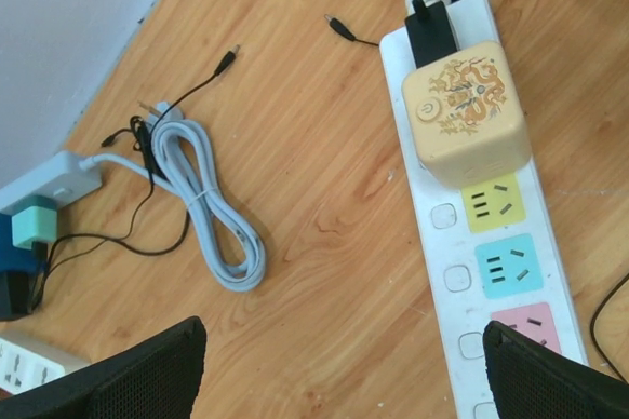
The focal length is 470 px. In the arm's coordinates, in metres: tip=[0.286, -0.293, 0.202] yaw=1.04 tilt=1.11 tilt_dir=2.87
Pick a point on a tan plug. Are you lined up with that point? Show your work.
Tan plug: at (467, 108)
Going straight down, the gripper lands at: (460, 336)
Gap right in the picture ≈ 0.022 m
Gap up in the picture ≈ 0.115 m
Picture right, in the arm's axes = (cos(yaw), sin(yaw)) = (cos(1.04), sin(1.04)) = (0.506, 0.862)
Picture up, in the arm's axes = (-sin(yaw), cos(yaw)) = (-0.862, 0.506)
Move = gap right × picture right + gap up × picture up = 0.022 × (0.506, 0.862) + 0.115 × (-0.862, 0.506) = (-0.088, 0.077) m
Goal = tip + move = (0.286, -0.293) + (-0.088, 0.077) = (0.198, -0.216) m
Length of the move = √((-0.088)² + 0.077²) = 0.117 m
Lined up (within 0.02 m)? 0.117 ≥ 0.02, so no
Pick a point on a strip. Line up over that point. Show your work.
Strip: at (451, 281)
Going straight down, the gripper lands at: (460, 336)
Gap right in the picture ≈ -0.004 m
Gap up in the picture ≈ 0.033 m
Picture right, in the arm's axes = (cos(yaw), sin(yaw)) = (cos(1.04), sin(1.04)) = (0.506, 0.862)
Picture up, in the arm's axes = (-sin(yaw), cos(yaw)) = (-0.862, 0.506)
Move = gap right × picture right + gap up × picture up = -0.004 × (0.506, 0.862) + 0.033 × (-0.862, 0.506) = (-0.030, 0.013) m
Goal = tip + move = (0.286, -0.293) + (-0.030, 0.013) = (0.256, -0.280) m
Length of the move = √((-0.030)² + 0.013²) = 0.033 m
Lined up already (within 0.02 m)? 0.033 ≥ 0.02, so no
